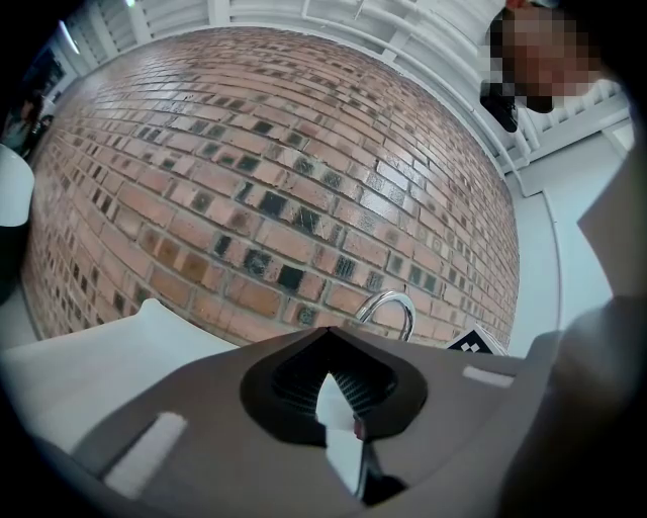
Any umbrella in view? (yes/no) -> no
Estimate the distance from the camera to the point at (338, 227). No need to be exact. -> 331 mm
